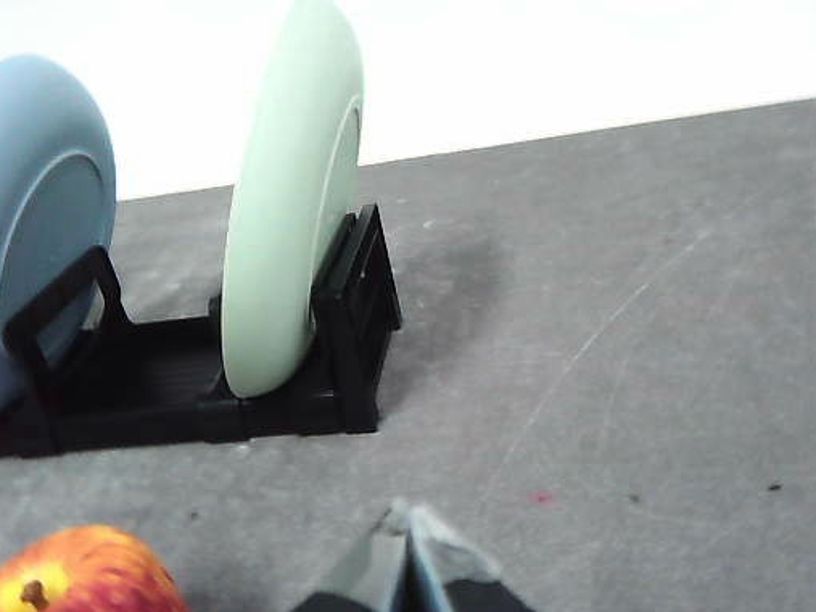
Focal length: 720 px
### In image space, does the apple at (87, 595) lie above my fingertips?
no

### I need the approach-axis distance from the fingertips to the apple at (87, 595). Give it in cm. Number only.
6.4

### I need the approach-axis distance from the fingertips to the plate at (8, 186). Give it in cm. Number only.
22.5

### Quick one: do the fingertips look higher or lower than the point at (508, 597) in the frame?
higher

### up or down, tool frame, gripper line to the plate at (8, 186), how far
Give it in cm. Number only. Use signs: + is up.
3.7

